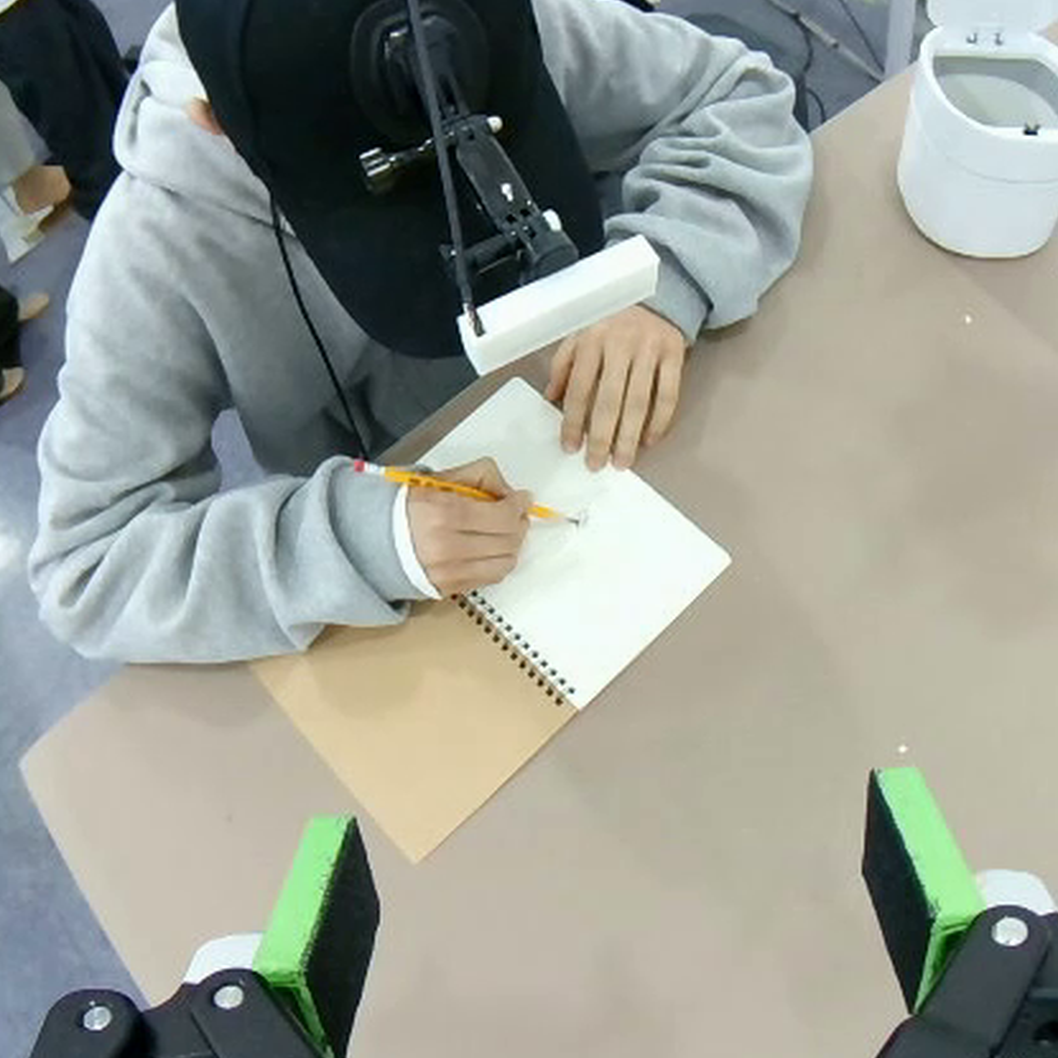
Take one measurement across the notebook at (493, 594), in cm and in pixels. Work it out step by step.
Physical span ≈ 27.1 cm
Edge pixels: (327, 761), (615, 473)
Span in the image = √((615 - 327)² + (761 - 473)²) = 407 px
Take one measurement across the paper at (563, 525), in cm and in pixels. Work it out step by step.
Physical span ≈ 12.5 cm
Edge pixels: (485, 600), (620, 471)
Span in the image = √((620 - 485)² + (600 - 471)²) = 187 px
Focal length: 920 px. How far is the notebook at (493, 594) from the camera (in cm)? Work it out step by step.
Distance from the camera = focal length × physical span / span in the image = 920 × 27.1 / 407 = 61.3 cm
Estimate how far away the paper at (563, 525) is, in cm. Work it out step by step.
Distance from the camera = focal length × physical span / span in the image = 920 × 12.5 / 187 = 61.5 cm
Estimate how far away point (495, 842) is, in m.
0.542
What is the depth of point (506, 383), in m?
0.665
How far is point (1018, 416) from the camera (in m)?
0.594
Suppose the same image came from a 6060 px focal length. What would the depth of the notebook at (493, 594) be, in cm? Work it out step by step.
Distance from the camera = focal length × physical span / span in the image = 6060 × 27.1 / 407 = 403.5 cm
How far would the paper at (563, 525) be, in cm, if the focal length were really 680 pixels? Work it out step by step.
Distance from the camera = focal length × physical span / span in the image = 680 × 12.5 / 187 = 45.5 cm
